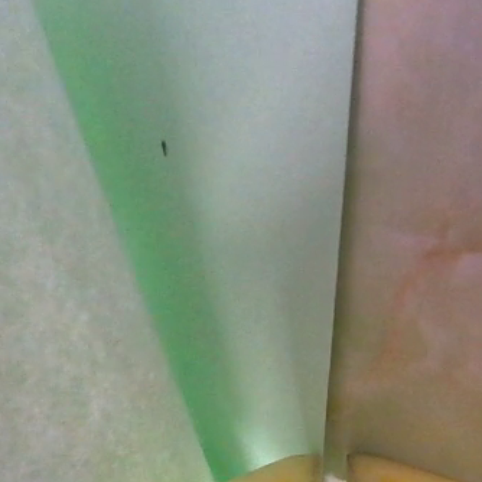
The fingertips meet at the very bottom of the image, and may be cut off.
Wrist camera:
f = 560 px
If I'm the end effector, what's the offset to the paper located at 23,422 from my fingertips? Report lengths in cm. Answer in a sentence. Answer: Relative to the gripper's fingertips, the paper located at 23,422 is positioned 4.8 centimetres left, 1.3 centimetres up and 0.2 centimetres back.
